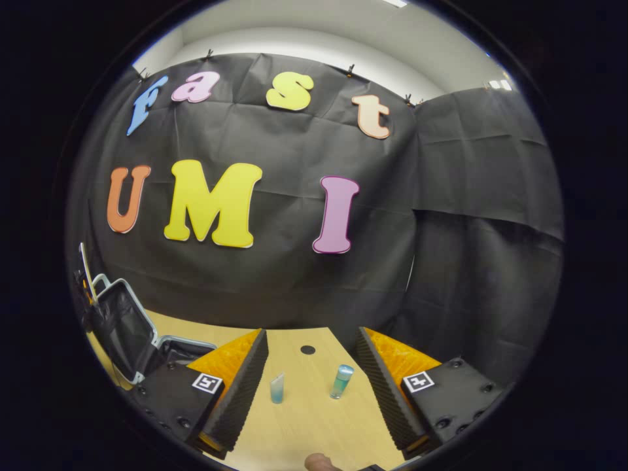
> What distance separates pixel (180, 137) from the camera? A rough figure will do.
0.62 m
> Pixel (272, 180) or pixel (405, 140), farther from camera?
pixel (405, 140)
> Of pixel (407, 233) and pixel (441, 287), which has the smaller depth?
pixel (441, 287)
